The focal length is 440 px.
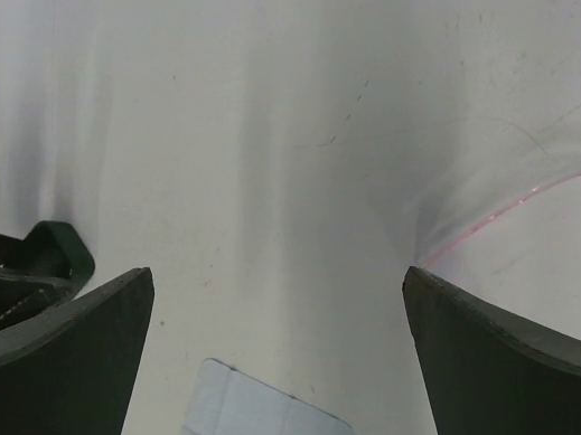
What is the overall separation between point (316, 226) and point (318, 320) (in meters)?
0.070

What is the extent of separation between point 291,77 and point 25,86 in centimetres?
31.4

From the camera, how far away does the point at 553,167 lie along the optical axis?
0.889 feet

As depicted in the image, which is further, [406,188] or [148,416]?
[148,416]

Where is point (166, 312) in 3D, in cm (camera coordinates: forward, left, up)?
(37.6, 10.8, -8.3)

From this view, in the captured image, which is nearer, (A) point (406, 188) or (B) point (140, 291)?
(B) point (140, 291)

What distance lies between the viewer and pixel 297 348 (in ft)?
1.075

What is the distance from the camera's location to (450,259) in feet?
0.949

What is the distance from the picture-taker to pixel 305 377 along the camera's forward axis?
1.063ft

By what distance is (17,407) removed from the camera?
0.073 m

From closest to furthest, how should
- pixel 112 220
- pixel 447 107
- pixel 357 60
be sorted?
pixel 447 107 < pixel 357 60 < pixel 112 220

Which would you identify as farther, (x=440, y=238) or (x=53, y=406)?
(x=440, y=238)

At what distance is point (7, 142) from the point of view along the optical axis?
0.472 metres

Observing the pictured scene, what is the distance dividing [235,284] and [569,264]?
0.231 meters

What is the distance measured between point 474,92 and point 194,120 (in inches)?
8.71

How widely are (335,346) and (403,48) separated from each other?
8.58 inches

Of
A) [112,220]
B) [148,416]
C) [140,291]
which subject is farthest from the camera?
[112,220]

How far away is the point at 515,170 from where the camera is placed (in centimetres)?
27.9

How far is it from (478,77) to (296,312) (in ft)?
0.678

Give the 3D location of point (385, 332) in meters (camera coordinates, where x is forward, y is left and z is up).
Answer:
(0.303, -0.066, -0.080)

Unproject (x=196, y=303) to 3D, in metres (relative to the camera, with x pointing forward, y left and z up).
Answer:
(0.365, 0.079, -0.073)

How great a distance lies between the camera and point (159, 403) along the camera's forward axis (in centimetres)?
37.3

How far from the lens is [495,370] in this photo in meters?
0.087
